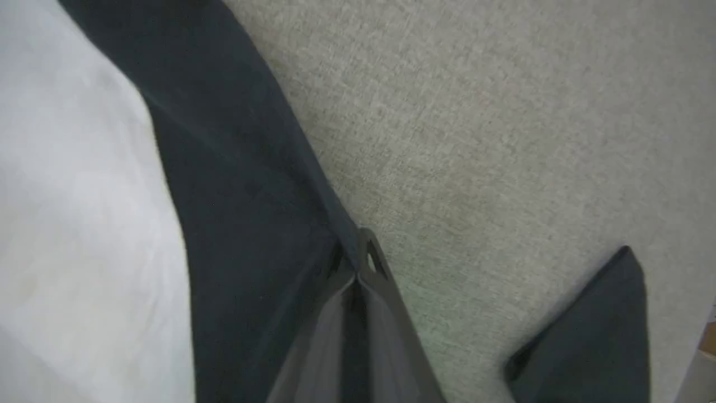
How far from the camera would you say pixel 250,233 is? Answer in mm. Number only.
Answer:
103
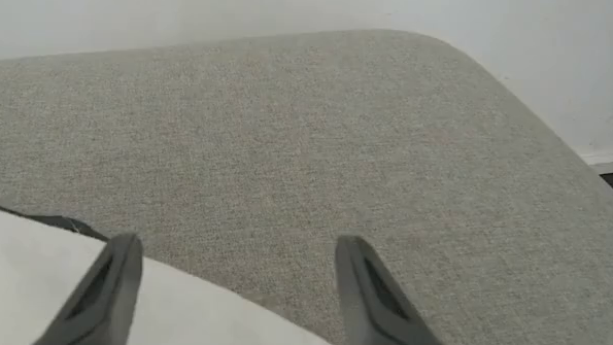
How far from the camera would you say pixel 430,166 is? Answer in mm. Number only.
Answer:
282
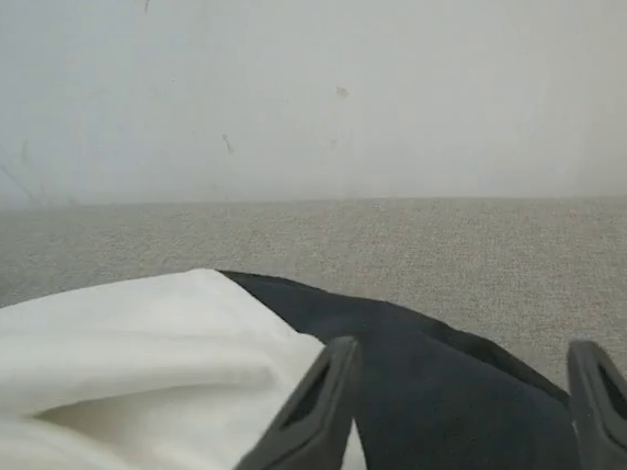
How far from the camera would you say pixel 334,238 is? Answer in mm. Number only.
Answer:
372
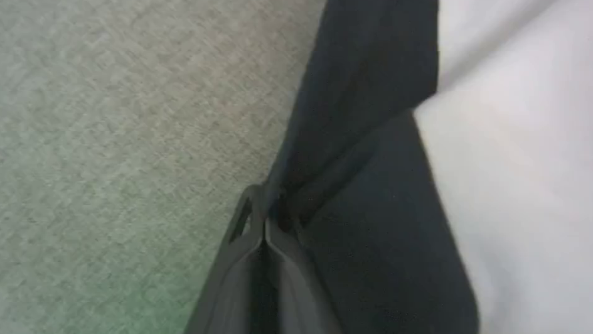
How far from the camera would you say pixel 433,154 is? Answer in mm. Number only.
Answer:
108
